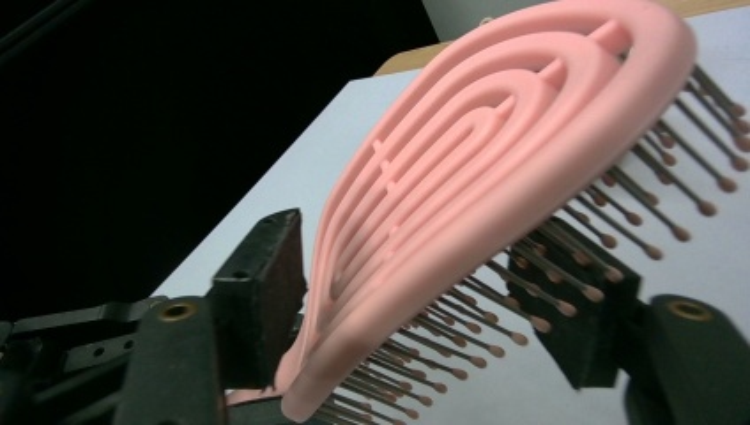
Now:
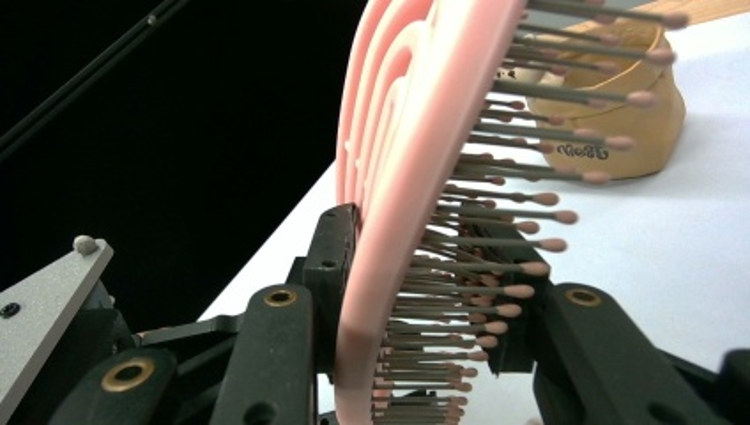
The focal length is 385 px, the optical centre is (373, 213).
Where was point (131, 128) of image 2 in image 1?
[70, 103]
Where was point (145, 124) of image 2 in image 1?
[87, 100]
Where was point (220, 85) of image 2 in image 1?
[173, 62]
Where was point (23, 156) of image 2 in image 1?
out of view
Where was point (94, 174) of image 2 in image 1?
[24, 151]
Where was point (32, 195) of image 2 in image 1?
out of view
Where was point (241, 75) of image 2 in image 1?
[197, 52]
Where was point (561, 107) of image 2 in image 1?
hidden
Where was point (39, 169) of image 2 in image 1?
out of view
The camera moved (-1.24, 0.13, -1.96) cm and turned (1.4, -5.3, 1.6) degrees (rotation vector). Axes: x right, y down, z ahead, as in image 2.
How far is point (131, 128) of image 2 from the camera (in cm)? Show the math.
Match in image 1: (70, 103)
Lens distortion: small
Without the rotation = (70, 103) rotated by (-1.4, 5.3, -1.6) degrees = (123, 127)
Disparity in x = 123 - 131 = -8 px, too small to triangulate
Depth ≈ 104.5 cm
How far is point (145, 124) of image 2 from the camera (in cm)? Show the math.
Match in image 1: (87, 100)
Lens distortion: small
Without the rotation = (87, 100) rotated by (-1.4, 5.3, -1.6) degrees = (138, 124)
Disparity in x = 138 - 145 = -7 px, too small to triangulate
Depth ≈ 106.6 cm
